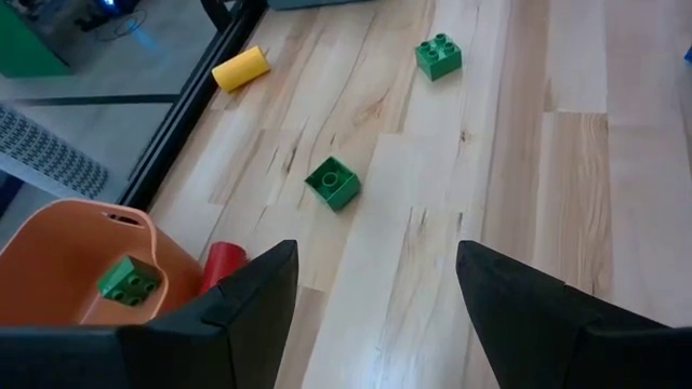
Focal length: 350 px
What lateral offset do the fingertips have to make up to be aligned with the small green plastic brick located at (438,52)?

Approximately 2.9 inches right.

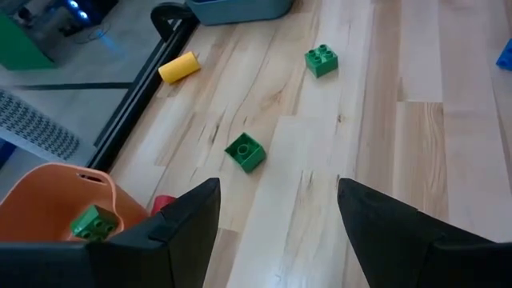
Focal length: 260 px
What lateral offset do the fingertips have to make up to be aligned with the small green plastic brick located at (246,151)?

Approximately 1.0 inches left.

